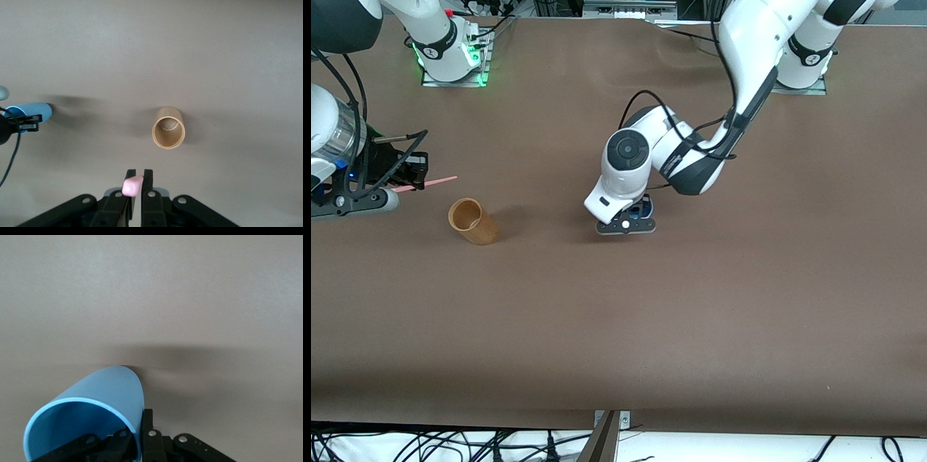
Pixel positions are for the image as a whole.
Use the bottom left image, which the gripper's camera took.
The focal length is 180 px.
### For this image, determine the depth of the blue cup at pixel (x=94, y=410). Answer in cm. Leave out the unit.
19.1

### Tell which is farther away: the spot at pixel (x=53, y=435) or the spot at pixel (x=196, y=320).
spot at pixel (x=196, y=320)

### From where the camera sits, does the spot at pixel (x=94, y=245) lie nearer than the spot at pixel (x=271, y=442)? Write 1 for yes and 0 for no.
1

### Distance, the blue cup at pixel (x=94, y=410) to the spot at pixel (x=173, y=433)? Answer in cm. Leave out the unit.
12.0

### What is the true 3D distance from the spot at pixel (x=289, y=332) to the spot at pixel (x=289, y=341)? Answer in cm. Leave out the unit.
1.1

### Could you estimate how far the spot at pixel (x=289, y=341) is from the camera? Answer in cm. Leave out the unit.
22.8

